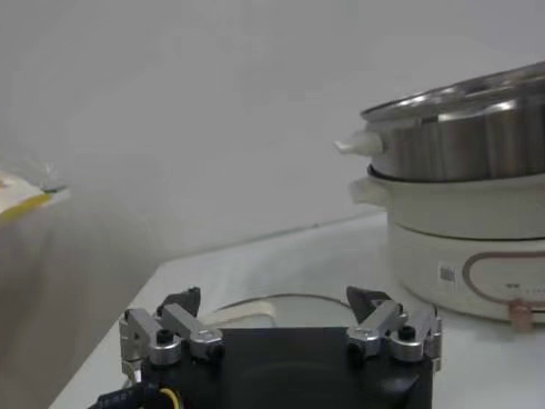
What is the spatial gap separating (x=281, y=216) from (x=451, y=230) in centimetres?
44.1

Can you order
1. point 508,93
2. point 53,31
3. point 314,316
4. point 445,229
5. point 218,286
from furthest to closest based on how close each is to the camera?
point 53,31 > point 218,286 > point 314,316 > point 445,229 > point 508,93

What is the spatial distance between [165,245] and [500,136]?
26.04 inches

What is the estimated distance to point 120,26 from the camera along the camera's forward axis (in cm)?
68.5

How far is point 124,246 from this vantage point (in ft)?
2.616

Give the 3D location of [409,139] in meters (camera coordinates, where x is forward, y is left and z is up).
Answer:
(0.362, -0.132, 0.063)

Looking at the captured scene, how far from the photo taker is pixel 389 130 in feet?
1.260

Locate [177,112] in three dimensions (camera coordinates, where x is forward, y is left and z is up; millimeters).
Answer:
(724, 192, 183)

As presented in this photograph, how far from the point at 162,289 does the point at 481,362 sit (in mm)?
492

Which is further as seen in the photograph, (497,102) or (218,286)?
(218,286)

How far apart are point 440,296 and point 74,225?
2.420ft

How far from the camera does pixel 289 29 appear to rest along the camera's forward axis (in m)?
0.682

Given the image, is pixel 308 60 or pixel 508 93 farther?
pixel 308 60

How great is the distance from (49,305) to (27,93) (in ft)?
1.586

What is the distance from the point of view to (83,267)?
0.813 m

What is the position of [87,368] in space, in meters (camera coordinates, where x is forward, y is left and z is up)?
(0.454, 0.240, -0.211)

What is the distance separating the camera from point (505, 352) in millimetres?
325

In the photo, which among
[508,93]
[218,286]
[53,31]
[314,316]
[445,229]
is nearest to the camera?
[508,93]

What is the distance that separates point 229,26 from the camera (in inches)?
26.85

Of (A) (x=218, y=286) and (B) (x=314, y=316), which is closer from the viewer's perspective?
(B) (x=314, y=316)

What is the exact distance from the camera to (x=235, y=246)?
77.3 cm

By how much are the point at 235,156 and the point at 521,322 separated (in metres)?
0.547

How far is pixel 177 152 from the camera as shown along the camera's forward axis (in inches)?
29.28
